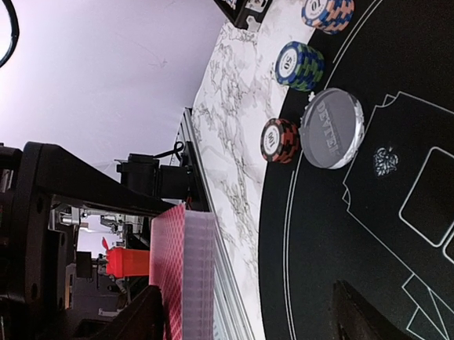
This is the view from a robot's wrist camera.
Q1. Suppose a toss meant for the deck at (184,282) hit the grey dealer button at (333,128) instead. Did it go wide to the left or right of the target, as seen by the camera?
A1. Right.

Q2. Which of the grey dealer button at (333,128) or the deck at (184,282) would a wiper moving upward from the image's bottom border reach sooner?
A2. The deck.

Q3. If you're looking at the grey dealer button at (333,128) in the image and want to look at the deck at (184,282) next, which way do you shift your gaze, right or left?
A3. Left.

